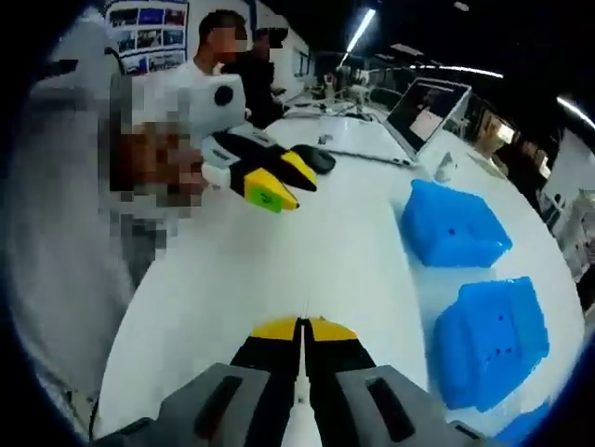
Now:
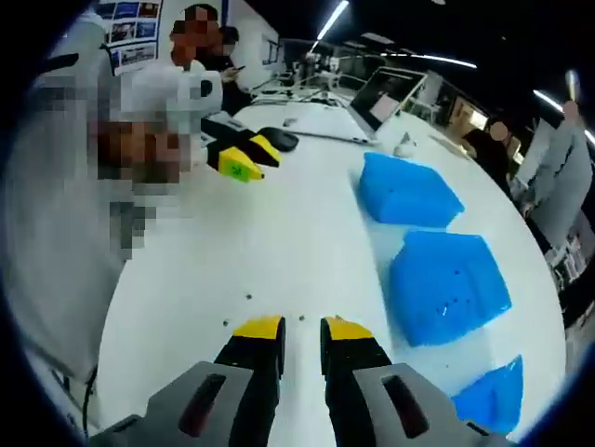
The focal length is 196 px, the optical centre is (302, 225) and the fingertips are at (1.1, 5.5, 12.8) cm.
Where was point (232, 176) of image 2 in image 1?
[262, 205]
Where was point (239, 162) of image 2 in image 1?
[269, 188]
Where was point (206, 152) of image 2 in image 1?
[229, 174]
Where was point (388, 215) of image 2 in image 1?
[437, 257]
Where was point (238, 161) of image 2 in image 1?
[268, 187]
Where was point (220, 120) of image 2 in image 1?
[244, 133]
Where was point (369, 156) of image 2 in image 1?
[417, 184]
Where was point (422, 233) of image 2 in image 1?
[476, 283]
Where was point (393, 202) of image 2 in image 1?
[446, 243]
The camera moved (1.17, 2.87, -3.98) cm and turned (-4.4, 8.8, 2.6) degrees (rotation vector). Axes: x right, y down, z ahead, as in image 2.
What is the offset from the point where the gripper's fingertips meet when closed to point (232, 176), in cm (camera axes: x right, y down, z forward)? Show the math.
Same point in image 1: (262, 205)
Lens distortion: too large to triangulate
Depth ≈ 19.4 cm
Right of the camera ≈ -7.4 cm
Down from the camera ≈ -5.1 cm
From the fingertips = (right, down, depth) - fingertips = (-7.4, -5.1, 19.4) - (1.1, 5.5, 12.8) = (-8.5, -10.6, 6.6) cm
Between the fingers? no
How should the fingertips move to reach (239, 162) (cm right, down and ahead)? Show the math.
Same point in image 1: (269, 188)
Lens distortion: too large to triangulate
Depth ≈ 18.1 cm
Right of the camera ≈ -6.3 cm
Down from the camera ≈ -6.2 cm
From the fingertips = (right, down, depth) - fingertips = (-6.3, -6.2, 18.1) - (1.1, 5.5, 12.8) = (-7.4, -11.7, 5.3) cm
Between the fingers? no
